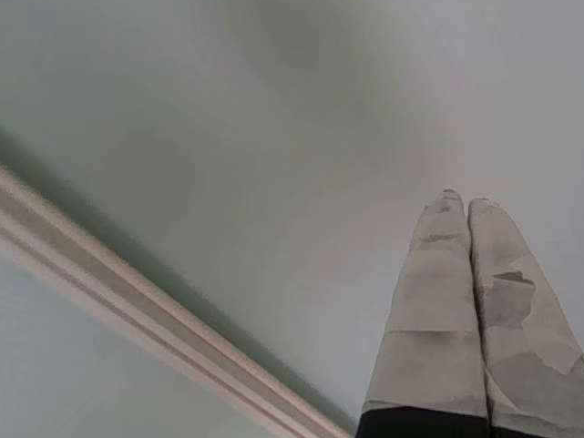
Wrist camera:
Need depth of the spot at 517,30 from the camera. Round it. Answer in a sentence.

Relative to the camera, the spot at 517,30 sits at a depth of 0.34 metres.

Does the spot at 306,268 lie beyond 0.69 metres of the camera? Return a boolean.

False

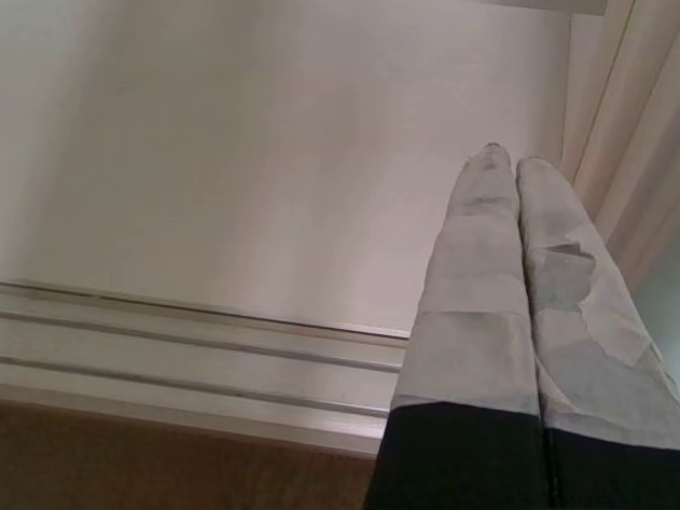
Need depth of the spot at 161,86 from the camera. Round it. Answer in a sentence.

Relative to the camera, the spot at 161,86 sits at a depth of 0.78 metres.

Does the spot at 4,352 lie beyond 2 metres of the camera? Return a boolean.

False

